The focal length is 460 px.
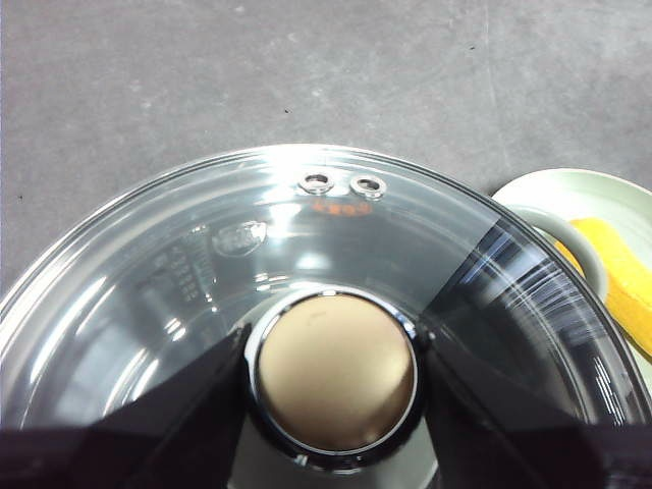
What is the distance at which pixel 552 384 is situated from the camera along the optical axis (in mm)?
184

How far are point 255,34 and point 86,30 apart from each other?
16.8cm

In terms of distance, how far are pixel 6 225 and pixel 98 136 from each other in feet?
0.336

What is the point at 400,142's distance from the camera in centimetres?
42.1

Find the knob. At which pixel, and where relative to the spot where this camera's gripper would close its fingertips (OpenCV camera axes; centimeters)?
(335, 370), offset (0.1, 0.2, -2.7)

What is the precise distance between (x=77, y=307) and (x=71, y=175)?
22.7 cm

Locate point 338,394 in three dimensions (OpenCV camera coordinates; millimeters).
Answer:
(1, 33, 103)

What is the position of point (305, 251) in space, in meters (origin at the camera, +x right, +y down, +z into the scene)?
(-0.013, 0.003, 0.209)

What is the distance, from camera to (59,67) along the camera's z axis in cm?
43.4

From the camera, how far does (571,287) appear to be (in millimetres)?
189

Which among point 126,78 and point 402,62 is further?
point 402,62

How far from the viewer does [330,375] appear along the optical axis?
0.345ft

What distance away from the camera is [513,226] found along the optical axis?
202mm

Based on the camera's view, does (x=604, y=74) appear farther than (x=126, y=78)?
Yes

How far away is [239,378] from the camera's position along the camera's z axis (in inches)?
4.57

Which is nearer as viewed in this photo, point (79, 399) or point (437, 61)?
point (79, 399)

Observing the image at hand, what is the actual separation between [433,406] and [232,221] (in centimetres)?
12.1

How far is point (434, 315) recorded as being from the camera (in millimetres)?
208
